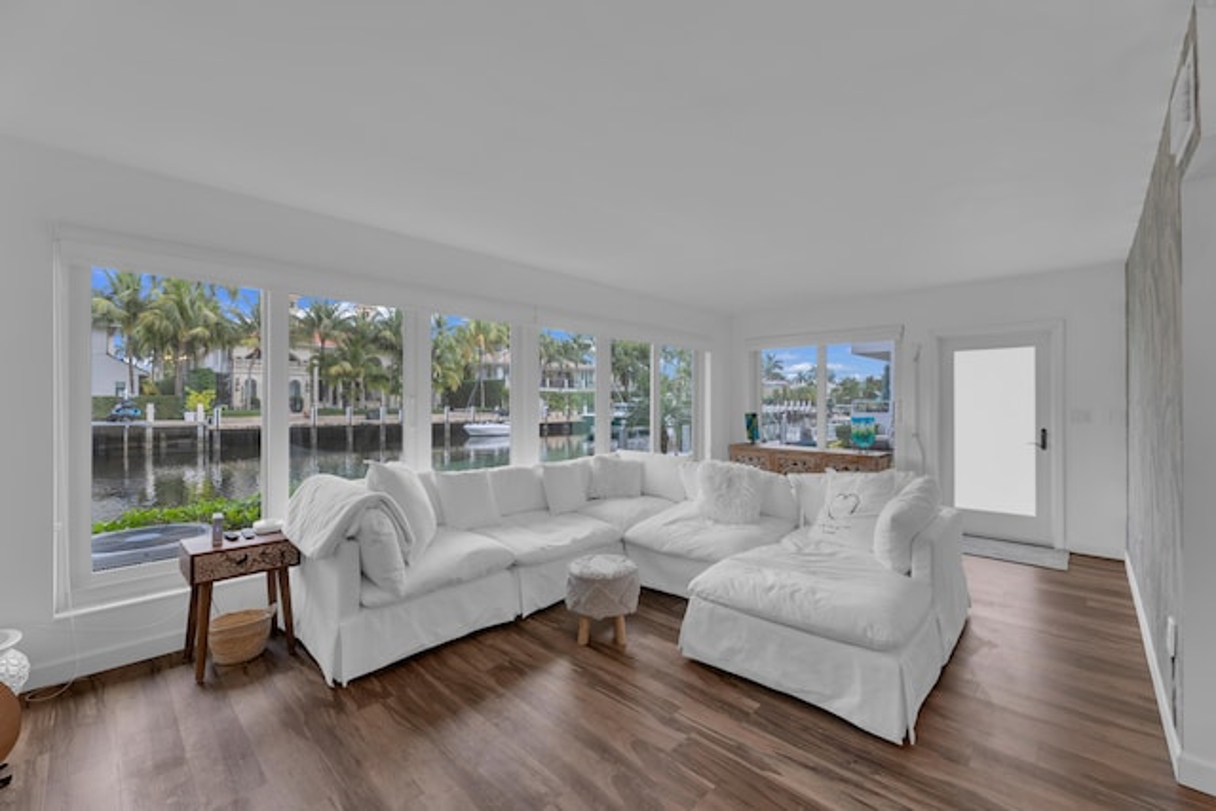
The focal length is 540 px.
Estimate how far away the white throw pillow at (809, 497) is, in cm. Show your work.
Edge pixels: (806, 473), (806, 526)
Real size ≈ 36.1 cm
Size in pixels = 526 − 473 = 53 px
Depth = focal length × real size / size in pixels = 540 × 36.1 / 53 = 367.8 cm
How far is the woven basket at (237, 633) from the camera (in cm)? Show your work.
Edge pixels: (208, 637), (270, 637)
Real size ≈ 30.3 cm
Size in pixels = 270 − 208 = 62 px
Depth = focal length × real size / size in pixels = 540 × 30.3 / 62 = 263.9 cm
